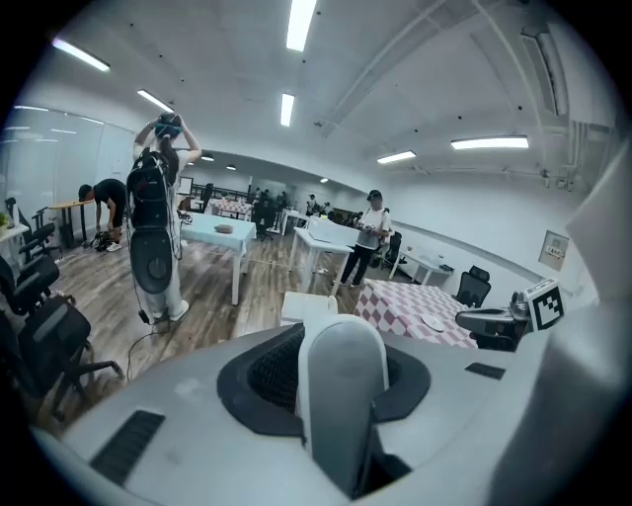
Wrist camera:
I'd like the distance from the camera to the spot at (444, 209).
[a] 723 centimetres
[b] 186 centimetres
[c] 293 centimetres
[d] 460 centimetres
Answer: [c]
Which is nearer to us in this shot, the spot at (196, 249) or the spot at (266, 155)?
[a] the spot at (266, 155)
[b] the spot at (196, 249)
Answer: [b]
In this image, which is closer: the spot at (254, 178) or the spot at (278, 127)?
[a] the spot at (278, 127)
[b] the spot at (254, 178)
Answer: [a]
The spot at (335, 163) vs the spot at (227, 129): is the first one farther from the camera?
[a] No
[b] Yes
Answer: [b]
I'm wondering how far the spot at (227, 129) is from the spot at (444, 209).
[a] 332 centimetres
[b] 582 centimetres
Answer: [b]
